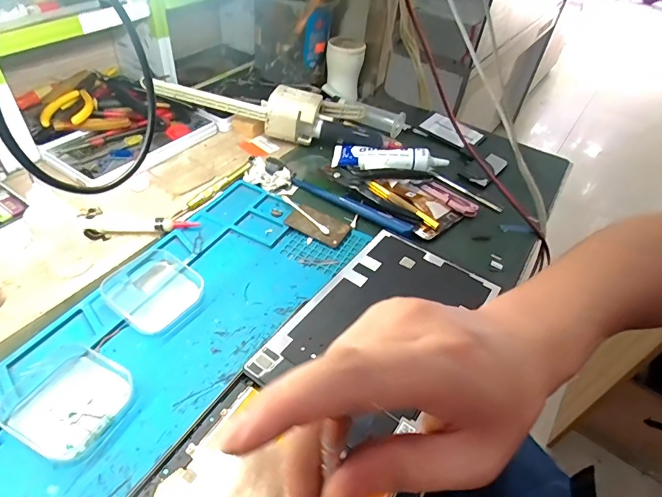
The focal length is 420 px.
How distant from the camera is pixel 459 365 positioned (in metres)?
0.147

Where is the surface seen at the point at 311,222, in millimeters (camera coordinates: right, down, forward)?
(-20, -26, 424)

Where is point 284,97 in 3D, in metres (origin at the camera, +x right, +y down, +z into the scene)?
(-0.056, -0.183, 0.514)

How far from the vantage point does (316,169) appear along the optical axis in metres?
0.492

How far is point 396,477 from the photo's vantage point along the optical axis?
0.521ft

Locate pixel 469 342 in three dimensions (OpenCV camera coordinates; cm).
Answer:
(5.1, 3.4, 15.5)

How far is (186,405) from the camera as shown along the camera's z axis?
11.30 inches

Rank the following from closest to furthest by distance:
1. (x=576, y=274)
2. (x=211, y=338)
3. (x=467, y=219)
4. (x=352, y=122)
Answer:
(x=576, y=274), (x=211, y=338), (x=467, y=219), (x=352, y=122)

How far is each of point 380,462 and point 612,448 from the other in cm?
117.7

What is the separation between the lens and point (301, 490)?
157 mm

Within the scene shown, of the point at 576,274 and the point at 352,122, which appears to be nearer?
the point at 576,274

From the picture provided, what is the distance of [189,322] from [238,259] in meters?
0.077

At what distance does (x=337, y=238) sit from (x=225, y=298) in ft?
0.403

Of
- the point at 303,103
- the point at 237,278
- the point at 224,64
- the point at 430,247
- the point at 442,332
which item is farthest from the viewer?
the point at 224,64

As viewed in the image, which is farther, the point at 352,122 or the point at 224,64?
the point at 224,64

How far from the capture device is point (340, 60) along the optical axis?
59.3 centimetres

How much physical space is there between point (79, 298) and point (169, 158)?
8.54 inches

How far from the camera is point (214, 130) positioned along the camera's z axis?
54.7cm

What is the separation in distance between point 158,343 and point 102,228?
153mm

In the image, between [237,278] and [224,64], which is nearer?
[237,278]

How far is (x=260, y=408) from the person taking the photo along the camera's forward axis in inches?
5.16

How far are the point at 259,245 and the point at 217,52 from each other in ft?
1.574

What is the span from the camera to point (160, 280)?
35.7 centimetres
